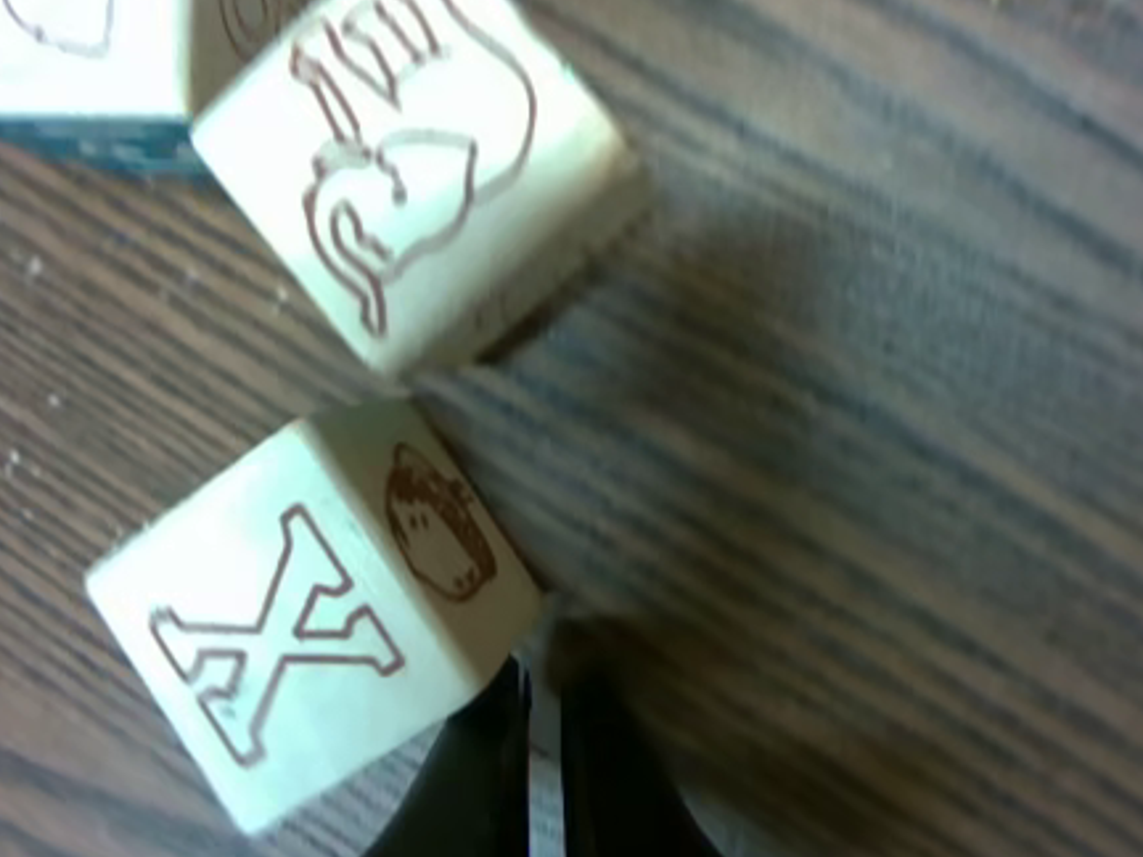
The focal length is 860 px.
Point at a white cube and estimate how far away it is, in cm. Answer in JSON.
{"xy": [318, 604], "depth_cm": 7.9}
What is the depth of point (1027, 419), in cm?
9.5
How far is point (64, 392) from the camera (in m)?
0.116
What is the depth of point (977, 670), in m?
0.097
